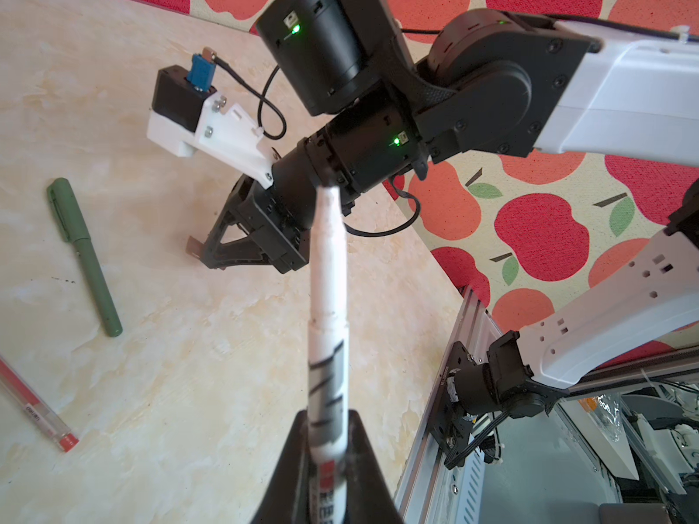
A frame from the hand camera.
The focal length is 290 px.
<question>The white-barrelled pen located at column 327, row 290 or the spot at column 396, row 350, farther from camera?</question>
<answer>spot at column 396, row 350</answer>
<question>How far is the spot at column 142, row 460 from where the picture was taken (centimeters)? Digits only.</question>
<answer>20.1</answer>
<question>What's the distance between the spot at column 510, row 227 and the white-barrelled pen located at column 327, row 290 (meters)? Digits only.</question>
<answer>0.699</answer>
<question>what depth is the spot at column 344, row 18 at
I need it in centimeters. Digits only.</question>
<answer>14.6</answer>
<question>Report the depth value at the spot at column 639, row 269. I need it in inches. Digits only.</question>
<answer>11.9</answer>
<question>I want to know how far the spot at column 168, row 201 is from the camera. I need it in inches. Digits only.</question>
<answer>11.9</answer>
